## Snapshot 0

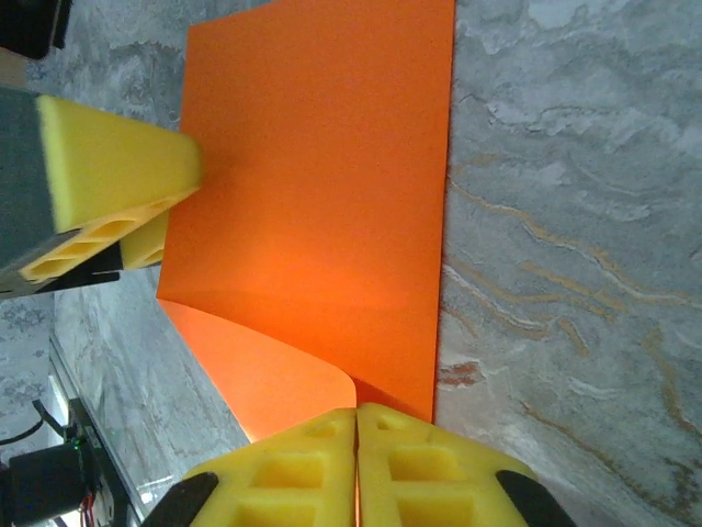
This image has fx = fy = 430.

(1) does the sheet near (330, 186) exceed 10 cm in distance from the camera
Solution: yes
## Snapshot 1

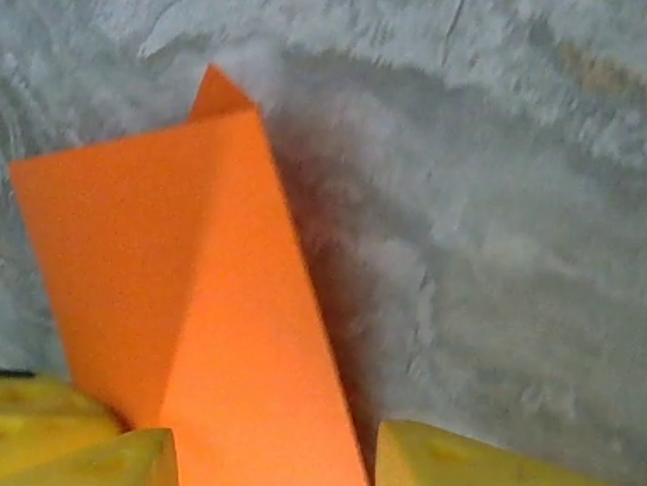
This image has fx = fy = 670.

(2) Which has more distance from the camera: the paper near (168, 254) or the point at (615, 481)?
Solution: the paper near (168, 254)
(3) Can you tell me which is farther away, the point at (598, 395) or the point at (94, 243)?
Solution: the point at (94, 243)
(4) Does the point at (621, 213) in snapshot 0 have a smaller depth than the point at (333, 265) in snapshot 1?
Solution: yes
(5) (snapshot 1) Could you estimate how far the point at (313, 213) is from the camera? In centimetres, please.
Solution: approx. 11.3 cm
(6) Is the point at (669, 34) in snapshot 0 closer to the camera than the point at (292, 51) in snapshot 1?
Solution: yes
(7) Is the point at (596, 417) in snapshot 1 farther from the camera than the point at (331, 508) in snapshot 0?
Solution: yes
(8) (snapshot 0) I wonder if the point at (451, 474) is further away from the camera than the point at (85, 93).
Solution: no
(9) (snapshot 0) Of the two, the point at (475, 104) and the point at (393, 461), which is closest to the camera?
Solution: the point at (393, 461)
